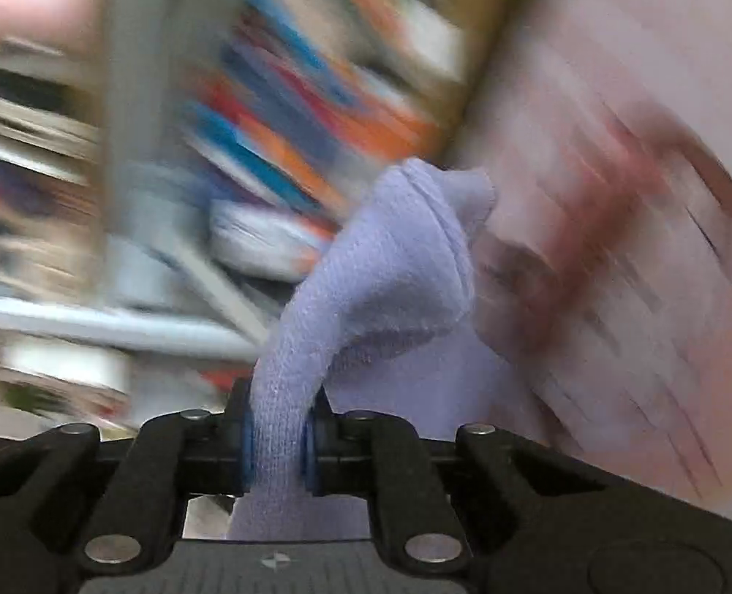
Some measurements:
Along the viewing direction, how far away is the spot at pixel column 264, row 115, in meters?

0.51

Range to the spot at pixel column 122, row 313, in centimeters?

60

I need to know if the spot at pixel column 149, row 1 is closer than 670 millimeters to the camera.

yes

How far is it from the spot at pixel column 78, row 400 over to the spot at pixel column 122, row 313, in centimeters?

37

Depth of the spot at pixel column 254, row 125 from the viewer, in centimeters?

51

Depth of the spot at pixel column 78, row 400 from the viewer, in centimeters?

85

